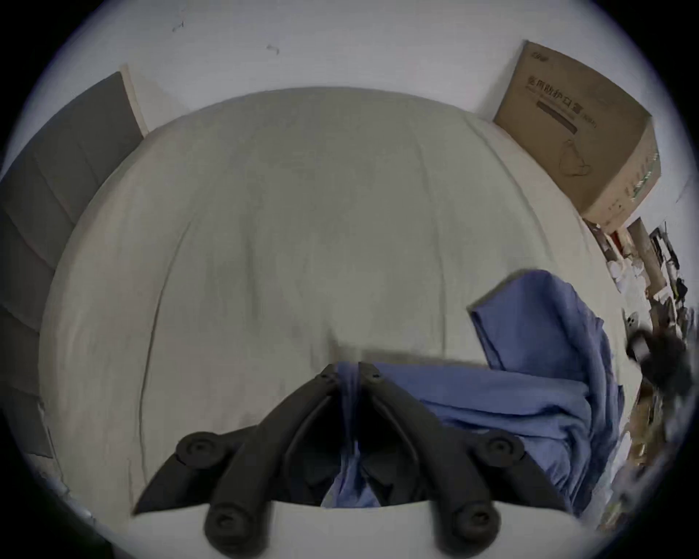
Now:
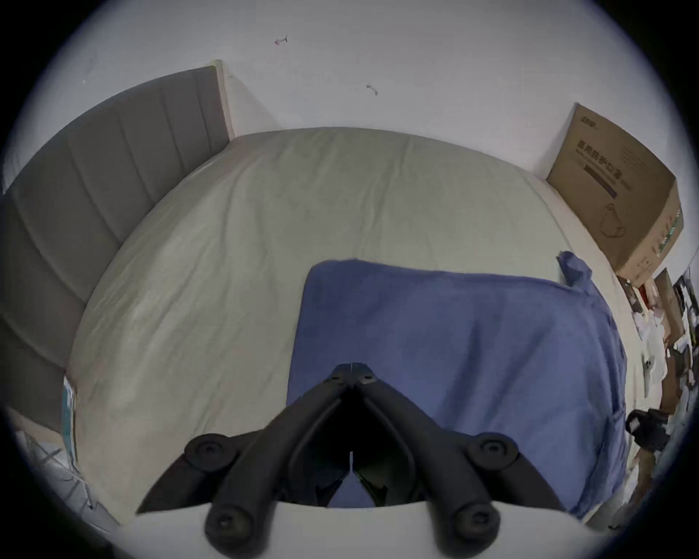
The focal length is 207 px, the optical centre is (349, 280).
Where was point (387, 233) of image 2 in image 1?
[219, 197]
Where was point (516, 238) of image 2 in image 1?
[415, 169]
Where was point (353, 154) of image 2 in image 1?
[235, 120]
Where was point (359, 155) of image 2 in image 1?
[240, 120]
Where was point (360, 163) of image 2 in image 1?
[235, 128]
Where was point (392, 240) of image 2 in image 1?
[220, 204]
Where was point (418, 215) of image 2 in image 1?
[266, 167]
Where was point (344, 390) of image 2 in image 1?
on the gripper
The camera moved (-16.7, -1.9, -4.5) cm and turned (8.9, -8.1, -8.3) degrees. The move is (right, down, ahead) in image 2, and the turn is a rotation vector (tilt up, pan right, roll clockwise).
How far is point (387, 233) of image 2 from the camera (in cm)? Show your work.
Same point in image 1: (219, 197)
Lens distortion: too large to triangulate
Depth by eye ≈ 28.4 cm
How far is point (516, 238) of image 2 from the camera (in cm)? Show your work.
Same point in image 1: (415, 169)
Lens distortion: too large to triangulate
Depth by eye ≈ 30.5 cm
